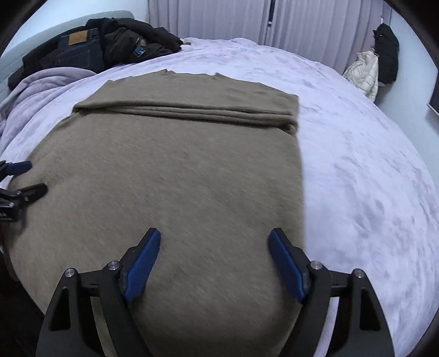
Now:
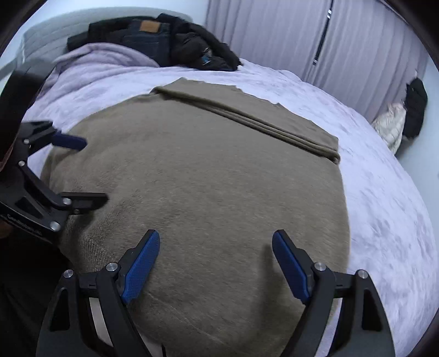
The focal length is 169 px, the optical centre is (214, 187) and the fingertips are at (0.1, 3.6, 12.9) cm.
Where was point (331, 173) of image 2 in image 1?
[285, 147]
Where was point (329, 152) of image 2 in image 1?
[279, 120]
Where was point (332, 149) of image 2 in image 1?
[285, 113]
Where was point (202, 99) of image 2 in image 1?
[118, 102]
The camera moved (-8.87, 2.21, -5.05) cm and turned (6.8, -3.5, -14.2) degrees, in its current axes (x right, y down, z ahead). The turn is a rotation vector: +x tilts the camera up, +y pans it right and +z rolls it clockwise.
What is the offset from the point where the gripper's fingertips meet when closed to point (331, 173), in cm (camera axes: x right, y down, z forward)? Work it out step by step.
Same point in image 1: (285, 147)
Lens distortion: too large to triangulate
Depth ≈ 20.5 cm
Right of the camera ≈ 17.1 cm
Down from the camera ≈ -2.1 cm
From the fingertips = (right, down, depth) - fingertips = (17.1, -2.1, 20.5) - (0.1, 3.6, 12.9) = (17.0, -5.7, 7.6) cm
If I closed now, would that point be between the fingertips? no
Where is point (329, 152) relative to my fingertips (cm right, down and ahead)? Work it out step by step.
Same point in image 1: (279, 120)
Lens distortion: too large to triangulate
Depth ≈ 23.3 cm
Right of the camera ≈ 19.5 cm
Down from the camera ≈ -5.9 cm
From the fingertips = (right, down, depth) - fingertips = (19.5, -5.9, 23.3) - (0.1, 3.6, 12.9) = (19.4, -9.5, 10.4) cm
If I closed now, would that point be between the fingertips? no
